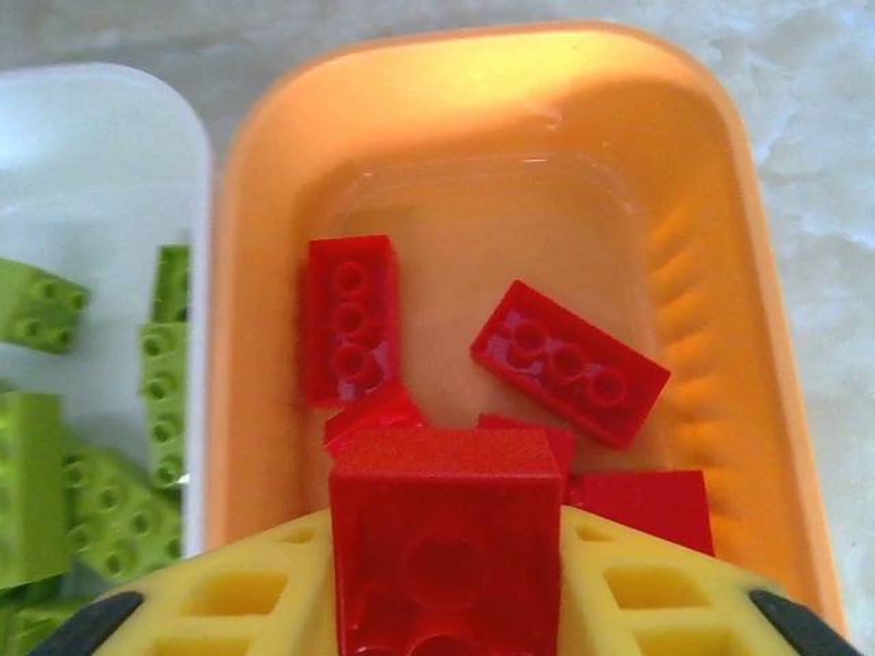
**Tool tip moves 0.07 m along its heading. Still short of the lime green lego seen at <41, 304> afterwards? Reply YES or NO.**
YES

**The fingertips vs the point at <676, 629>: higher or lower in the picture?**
higher

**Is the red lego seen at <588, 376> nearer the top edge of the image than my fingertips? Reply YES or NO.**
YES

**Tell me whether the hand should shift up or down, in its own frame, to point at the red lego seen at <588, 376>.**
down

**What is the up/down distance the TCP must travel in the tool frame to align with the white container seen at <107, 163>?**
0.040 m up

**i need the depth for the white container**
0.225 m

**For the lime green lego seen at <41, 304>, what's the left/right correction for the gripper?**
0.158 m left

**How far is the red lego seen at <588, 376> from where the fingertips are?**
0.111 m

